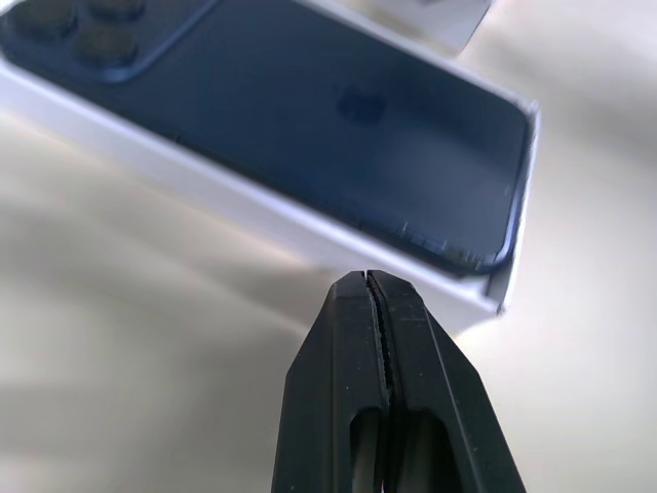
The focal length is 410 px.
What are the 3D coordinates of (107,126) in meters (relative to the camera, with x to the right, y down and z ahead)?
(-0.058, -0.032, 0.105)

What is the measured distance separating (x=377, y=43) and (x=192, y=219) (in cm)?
9.3

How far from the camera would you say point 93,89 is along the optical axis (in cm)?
10.4

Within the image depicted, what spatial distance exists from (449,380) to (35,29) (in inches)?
5.21

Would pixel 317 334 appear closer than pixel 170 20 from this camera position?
Yes

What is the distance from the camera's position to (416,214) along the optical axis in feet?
0.35

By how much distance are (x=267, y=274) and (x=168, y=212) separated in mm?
34

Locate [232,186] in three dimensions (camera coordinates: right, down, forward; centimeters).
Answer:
(-2.4, -1.6, 10.3)

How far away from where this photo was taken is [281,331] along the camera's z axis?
0.11 m

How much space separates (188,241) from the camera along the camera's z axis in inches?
4.53

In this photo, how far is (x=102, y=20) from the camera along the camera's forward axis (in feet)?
0.37

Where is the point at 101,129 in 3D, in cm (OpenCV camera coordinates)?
(-6.1, -3.1, 10.7)

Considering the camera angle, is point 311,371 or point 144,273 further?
point 144,273

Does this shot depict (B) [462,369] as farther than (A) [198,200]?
No

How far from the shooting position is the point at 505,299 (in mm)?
113

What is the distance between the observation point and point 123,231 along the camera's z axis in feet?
0.36

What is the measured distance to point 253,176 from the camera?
103mm

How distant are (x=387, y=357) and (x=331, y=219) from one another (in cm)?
4.9

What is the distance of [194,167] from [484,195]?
0.269 ft

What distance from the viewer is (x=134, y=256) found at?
0.11 meters
